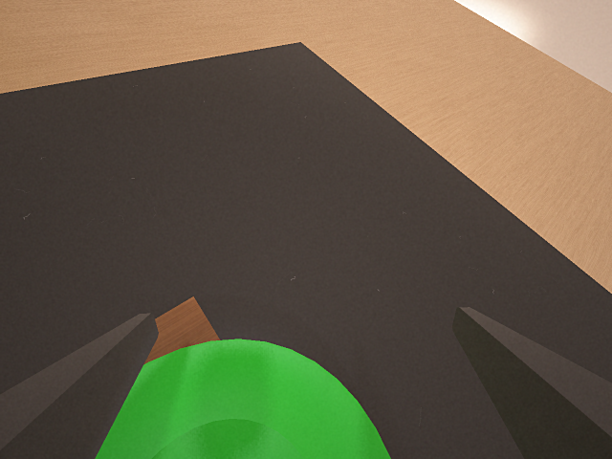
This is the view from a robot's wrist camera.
**Give the end-effector-frame move to the surface at 391,331, all three parts. A rough figure will do.**
Right by 78mm; down by 107mm; forward by 109mm

**how far left or right do the fingers have to go to be in line with the surface at 11,248
A rough figure will do.**
Left by 228mm

**how far is the surface at 24,251 off the gripper centerline, left or right? A rough figure will do.**
Left by 218mm

**How deep is the surface at 24,251 relative to the fingertips, in the gripper's pointing direction? A rough figure will do.**
112mm

**What is the remaining forward travel for the fingers to reach the surface at 11,248? A rough figure will do.**
113mm

